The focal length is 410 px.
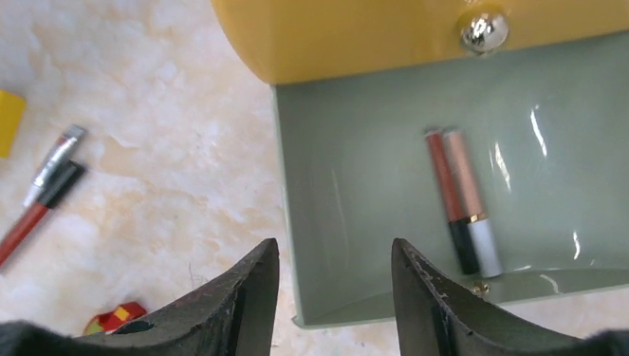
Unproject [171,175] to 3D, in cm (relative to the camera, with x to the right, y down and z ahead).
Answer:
(-11.1, -0.2, 32.9)

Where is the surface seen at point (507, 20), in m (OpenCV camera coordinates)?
(0.090, -0.074, 0.187)

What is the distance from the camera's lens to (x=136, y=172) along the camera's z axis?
0.333m

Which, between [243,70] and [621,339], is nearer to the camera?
[621,339]

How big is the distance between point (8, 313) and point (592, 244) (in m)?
0.425

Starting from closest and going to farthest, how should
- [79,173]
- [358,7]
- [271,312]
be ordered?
[271,312] → [358,7] → [79,173]

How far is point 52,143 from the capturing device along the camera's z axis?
1.134ft

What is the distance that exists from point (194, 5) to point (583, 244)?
0.351 metres

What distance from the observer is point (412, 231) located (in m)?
0.292

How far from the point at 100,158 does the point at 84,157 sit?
0.013 m

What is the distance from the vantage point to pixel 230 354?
0.270ft

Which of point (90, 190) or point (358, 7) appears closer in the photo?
point (358, 7)

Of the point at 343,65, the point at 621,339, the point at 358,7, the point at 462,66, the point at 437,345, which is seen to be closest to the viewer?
the point at 621,339

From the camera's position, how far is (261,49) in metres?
0.191

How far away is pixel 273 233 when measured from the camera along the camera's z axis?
312 mm

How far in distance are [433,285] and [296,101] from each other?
0.170 m

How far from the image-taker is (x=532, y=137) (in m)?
0.282

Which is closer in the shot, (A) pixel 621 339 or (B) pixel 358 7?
(A) pixel 621 339

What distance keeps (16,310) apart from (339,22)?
0.325 meters

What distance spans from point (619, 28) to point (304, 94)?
179 mm

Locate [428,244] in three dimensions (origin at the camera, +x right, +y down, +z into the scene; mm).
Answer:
(82, 48, 289)

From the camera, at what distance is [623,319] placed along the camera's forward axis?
27.1cm

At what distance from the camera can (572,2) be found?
0.590 feet
